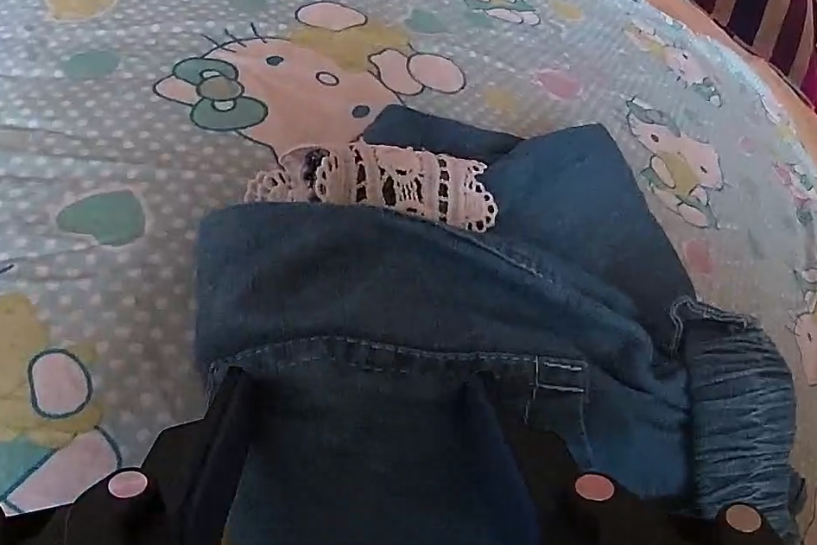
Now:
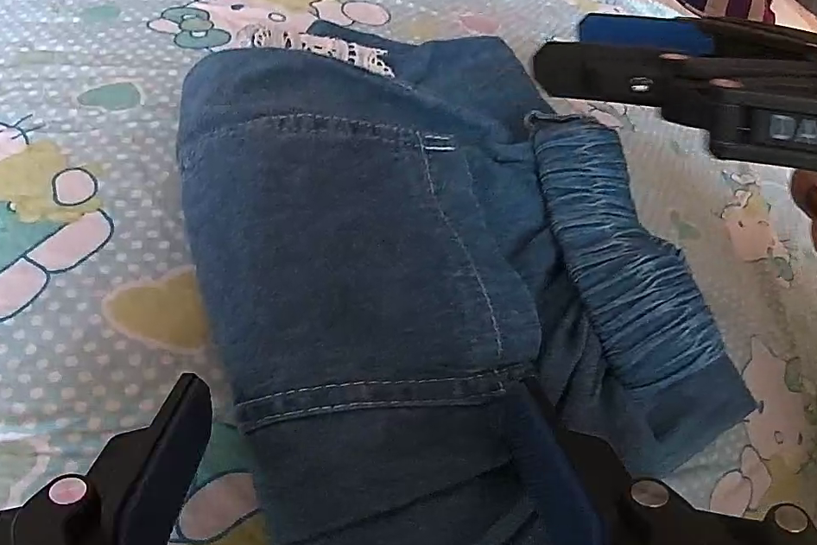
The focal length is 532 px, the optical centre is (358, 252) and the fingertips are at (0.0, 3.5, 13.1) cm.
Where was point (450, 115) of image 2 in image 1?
[580, 318]
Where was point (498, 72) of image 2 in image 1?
[618, 199]
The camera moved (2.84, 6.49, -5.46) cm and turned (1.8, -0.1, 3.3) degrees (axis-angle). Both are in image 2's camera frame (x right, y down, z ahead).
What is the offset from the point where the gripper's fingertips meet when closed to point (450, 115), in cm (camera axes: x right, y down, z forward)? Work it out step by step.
In image 1: (580, 318)
Lens distortion: small
Without the rotation = (580, 318) rotated by (-1.8, 0.1, -3.3) degrees = (586, 322)
Disparity in y = 322 − 115 = 207 px
Pixels from centre = 322 − 252 = 70 px
Depth = (focal length × move down − pixels from centre × move ahead) / disparity = (532 × 6.49 − 70 × (-5.46)) / 207 = (3452.68 − (-382.2)) / 207 = 3834.88 / 207 = 18.5 cm
Right of the camera ≈ 3.3 cm
Down from the camera ≈ -5.0 cm
From the fingertips = (right, down, depth) − fingertips = (3.3, -5.0, 18.5) − (0.0, 3.5, 13.1) = (3.3, -8.5, 5.4) cm
Would closing now pinch that exact spot? no
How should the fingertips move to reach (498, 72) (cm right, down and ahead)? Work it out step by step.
In image 1: (618, 199)
Lens distortion: noticeable, but triangulation still works here
Without the rotation = (618, 199) rotated by (-1.8, 0.1, -3.3) degrees = (615, 201)
Disparity in y = 201 − 72 = 129 px
Pixels from centre = 201 − 252 = -51 px
Depth = (focal length × move down − pixels from centre × move ahead) / disparity = (532 × 6.49 − (-51) × (-5.46)) / 129 = (3452.68 − 278.46) / 129 = 3174.22 / 129 = 24.6 cm
Right of the camera ≈ 6.9 cm
Down from the camera ≈ -8.9 cm
From the fingertips = (right, down, depth) − fingertips = (6.9, -8.9, 24.6) − (0.0, 3.5, 13.1) = (6.9, -12.4, 11.5) cm
Would closing now pinch that exact spot? no
